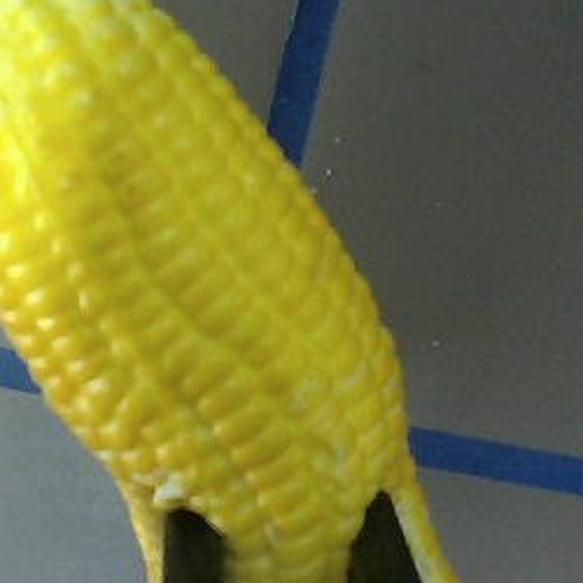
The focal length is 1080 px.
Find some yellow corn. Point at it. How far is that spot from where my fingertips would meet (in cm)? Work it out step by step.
Where the fingertips would meet: at (276, 557), depth ≈ 16.0 cm
Yellow corn: at (183, 304), depth ≈ 14.7 cm
Forward = object depth − fingertip depth = 14.7 − 16.0 = -1.3 cm
Right of the fingertips ≈ -1.4 cm
Down from the fingertips ≈ -3.9 cm
Distance = √(forward² + right² + down²) = √((-1.3)² + (-1.4)² + (-3.9)²) = 4.3 cm
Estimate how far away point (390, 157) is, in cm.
27.9
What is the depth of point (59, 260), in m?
0.145
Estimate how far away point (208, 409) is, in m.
0.147
